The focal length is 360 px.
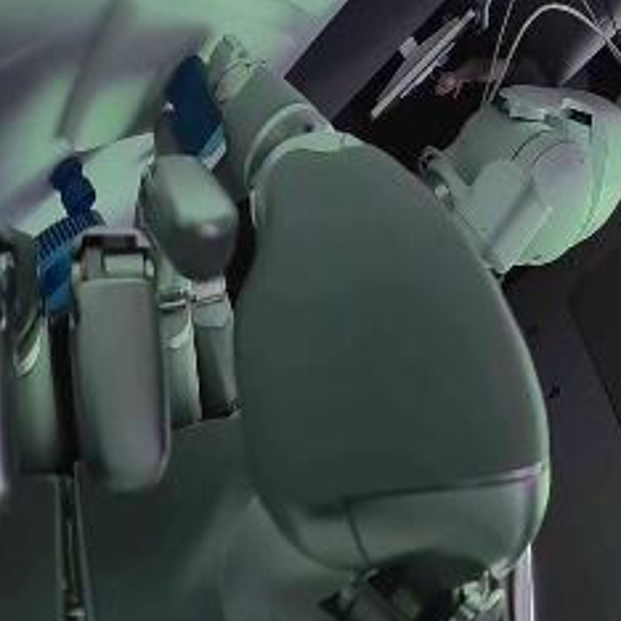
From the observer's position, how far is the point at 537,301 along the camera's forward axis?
2.661 metres

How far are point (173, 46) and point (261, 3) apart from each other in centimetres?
4.6

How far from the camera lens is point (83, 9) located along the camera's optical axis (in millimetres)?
61

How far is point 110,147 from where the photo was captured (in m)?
0.124

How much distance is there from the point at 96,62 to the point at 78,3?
19 mm

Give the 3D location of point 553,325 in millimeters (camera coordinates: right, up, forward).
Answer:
(1754, -166, 2324)

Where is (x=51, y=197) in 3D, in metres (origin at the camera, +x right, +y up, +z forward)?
(-0.106, 0.033, 0.118)

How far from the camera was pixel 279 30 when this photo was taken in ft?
0.485

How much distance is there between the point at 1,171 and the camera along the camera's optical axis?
3.17 inches

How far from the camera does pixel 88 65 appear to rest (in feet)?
0.252

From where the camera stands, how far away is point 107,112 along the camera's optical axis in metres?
0.095

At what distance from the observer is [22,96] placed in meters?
0.067

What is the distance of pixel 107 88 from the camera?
3.38 inches

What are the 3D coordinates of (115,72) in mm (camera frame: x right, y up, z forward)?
(-57, 54, 83)
